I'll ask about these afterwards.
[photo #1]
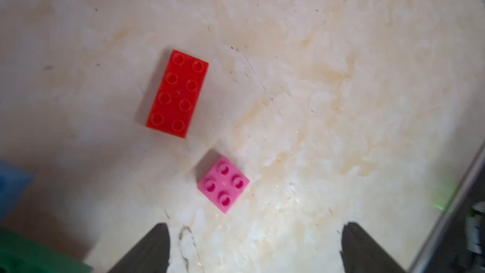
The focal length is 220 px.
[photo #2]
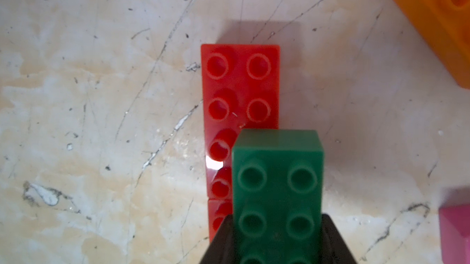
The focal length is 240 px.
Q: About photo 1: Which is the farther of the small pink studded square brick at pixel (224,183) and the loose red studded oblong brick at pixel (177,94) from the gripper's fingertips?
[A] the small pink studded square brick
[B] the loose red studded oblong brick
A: [B] the loose red studded oblong brick
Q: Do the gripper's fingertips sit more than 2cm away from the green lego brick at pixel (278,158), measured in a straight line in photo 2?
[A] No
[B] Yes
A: [B] Yes
